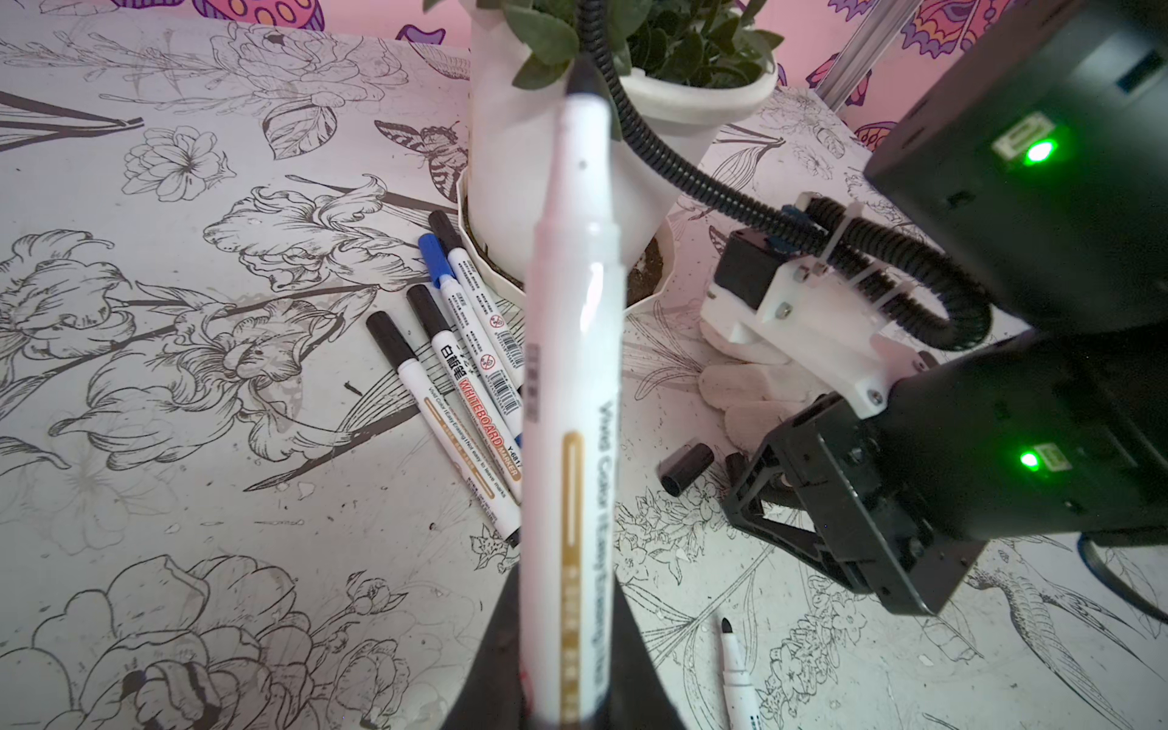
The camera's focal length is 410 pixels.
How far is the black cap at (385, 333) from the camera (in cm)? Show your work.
Physical size ≈ 3.3 cm
Opposite edges: (372, 314), (405, 361)
Apparent size = √((405 - 372)² + (361 - 314)²) = 57 px
Depth = focal length × physical size / apparent size = 410 × 3.3 / 57 = 23.7 cm
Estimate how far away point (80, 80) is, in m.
0.266
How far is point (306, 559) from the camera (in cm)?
17.5
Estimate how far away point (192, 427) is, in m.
0.188
